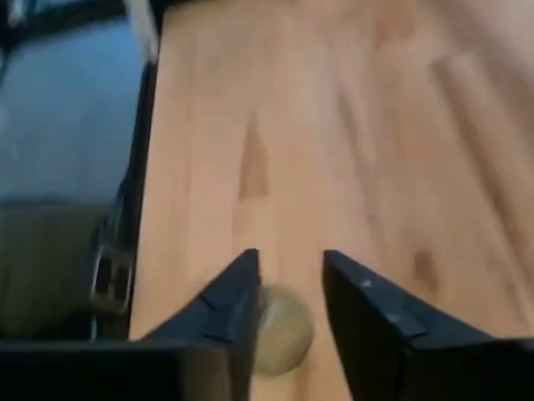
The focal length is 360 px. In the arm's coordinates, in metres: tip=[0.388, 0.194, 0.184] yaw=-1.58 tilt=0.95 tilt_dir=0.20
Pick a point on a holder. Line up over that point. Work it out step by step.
Holder: pixel (278, 333)
Going straight down, the gripper lands at: (347, 357)
Error right in the picture ≈ -0.050 m
Error up in the picture ≈ 0.019 m
Picture right, in the arm's axes = (cos(yaw), sin(yaw)) = (cos(-1.58), sin(-1.58)) = (-0.009, -1.000)
Picture up, in the arm's axes = (-sin(yaw), cos(yaw)) = (1.000, -0.009)
Move = error right · picture right + error up · picture up = -0.050 · (-0.009, -1.000) + 0.019 · (1.000, -0.009) = (0.019, 0.050) m
New position = tip + move = (0.388, 0.194) + (0.019, 0.050) = (0.407, 0.244) m
Distance to move = √(0.019² + 0.050²) = 0.053 m
Lined up to begin with (within 0.02 m)? 0.053 ≥ 0.02, so no
